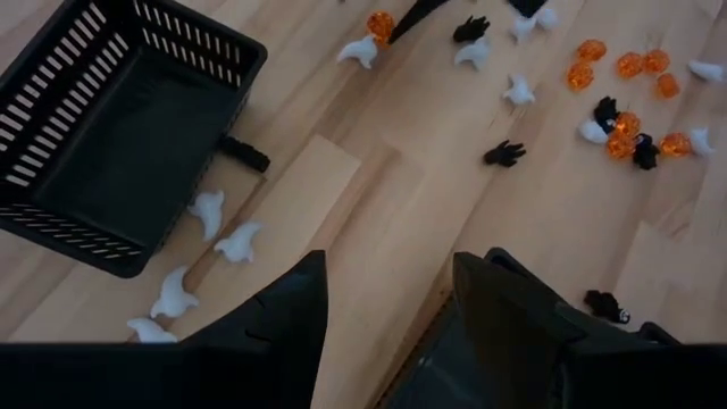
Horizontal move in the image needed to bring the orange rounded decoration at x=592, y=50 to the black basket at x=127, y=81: left.
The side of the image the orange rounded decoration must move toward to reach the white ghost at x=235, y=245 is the left.
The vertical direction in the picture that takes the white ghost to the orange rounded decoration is up.
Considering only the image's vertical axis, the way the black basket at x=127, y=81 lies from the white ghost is up.
